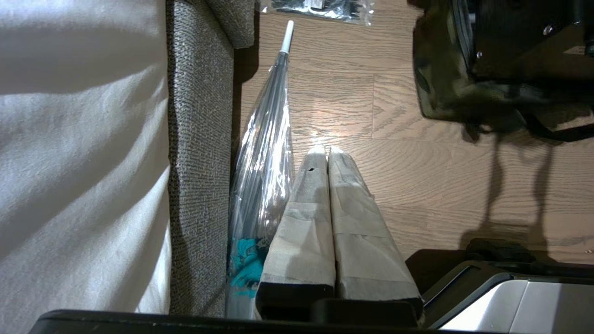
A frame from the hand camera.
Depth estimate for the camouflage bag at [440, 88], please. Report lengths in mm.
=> 511
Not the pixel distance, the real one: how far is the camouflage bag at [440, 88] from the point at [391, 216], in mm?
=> 253
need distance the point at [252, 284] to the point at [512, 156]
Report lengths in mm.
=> 556
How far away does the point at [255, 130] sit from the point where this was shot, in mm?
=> 578
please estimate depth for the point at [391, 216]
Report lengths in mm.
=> 596
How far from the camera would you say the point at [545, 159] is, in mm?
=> 588
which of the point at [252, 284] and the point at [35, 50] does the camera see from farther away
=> point at [252, 284]
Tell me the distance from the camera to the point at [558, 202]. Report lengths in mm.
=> 586
